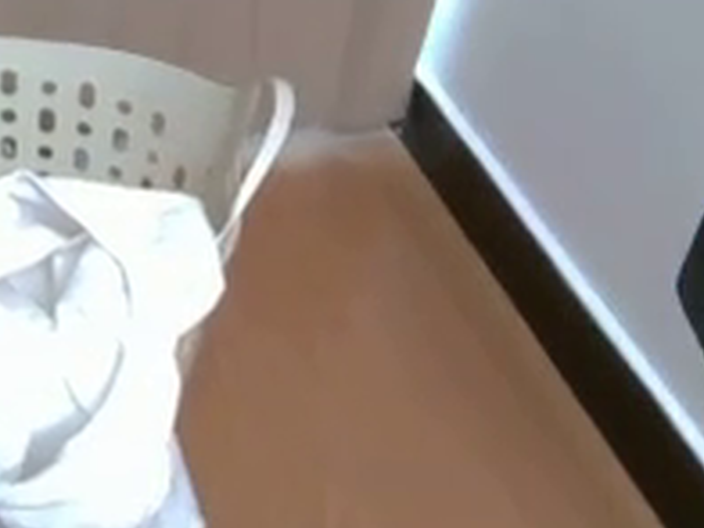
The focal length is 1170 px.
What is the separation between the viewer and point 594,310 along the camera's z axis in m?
1.20

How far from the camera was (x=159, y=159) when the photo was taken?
3.254 feet

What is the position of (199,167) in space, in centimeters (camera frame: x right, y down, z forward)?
(-12.9, -8.0, 96.4)

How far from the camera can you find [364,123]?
1472 mm

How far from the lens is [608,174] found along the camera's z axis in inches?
45.40

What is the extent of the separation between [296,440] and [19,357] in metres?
0.47

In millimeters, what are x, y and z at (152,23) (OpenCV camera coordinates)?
(-219, -261, 1257)

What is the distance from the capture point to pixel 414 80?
145.1 cm

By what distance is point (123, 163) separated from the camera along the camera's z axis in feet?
3.31

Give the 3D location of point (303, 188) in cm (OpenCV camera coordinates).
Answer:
(-6.3, -9.0, 141.4)

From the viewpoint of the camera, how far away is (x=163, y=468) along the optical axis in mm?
659

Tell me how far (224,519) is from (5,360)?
0.40 meters

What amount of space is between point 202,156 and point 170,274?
263 millimetres

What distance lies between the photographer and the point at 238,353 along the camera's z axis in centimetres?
118.5

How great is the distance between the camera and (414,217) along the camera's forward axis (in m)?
1.41
